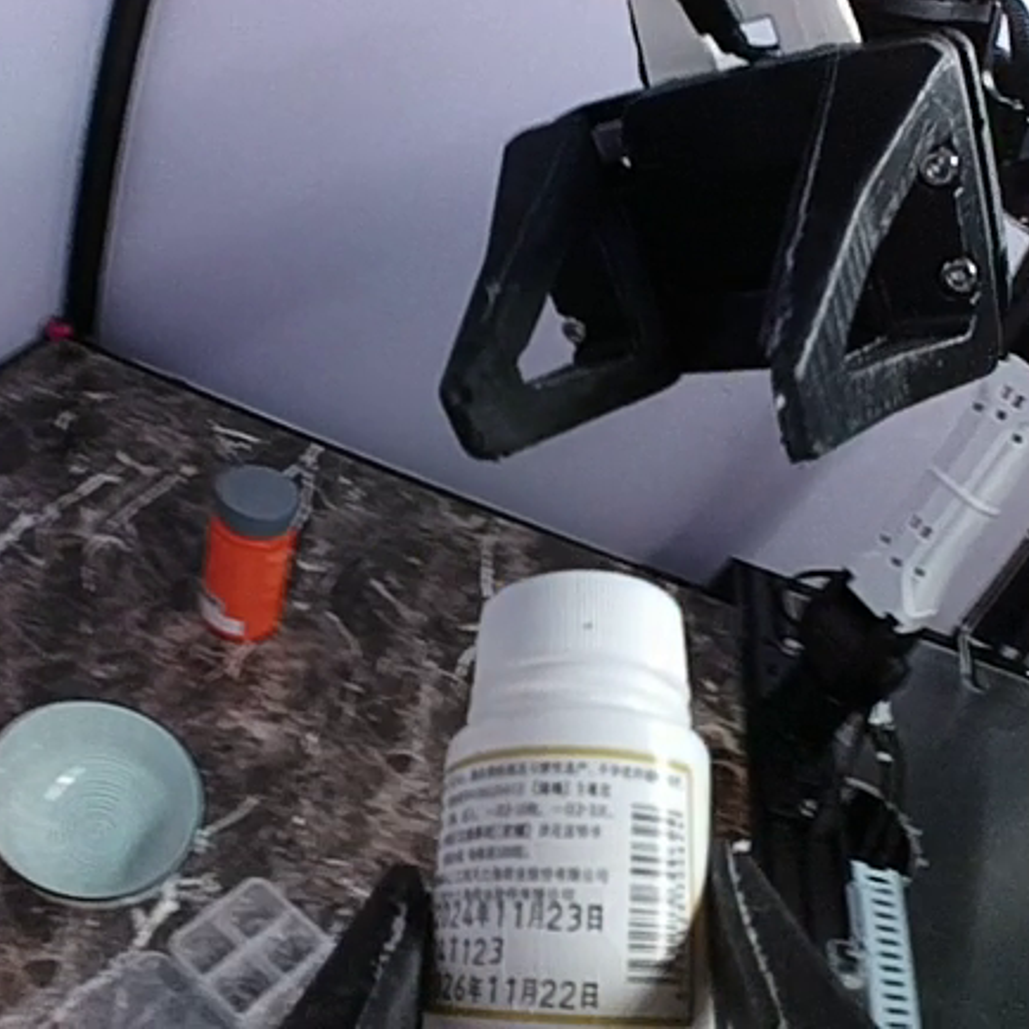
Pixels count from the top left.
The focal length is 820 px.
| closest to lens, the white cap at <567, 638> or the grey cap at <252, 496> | The white cap. |
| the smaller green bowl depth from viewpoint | 34.4cm. |
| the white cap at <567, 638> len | 2.6cm. |
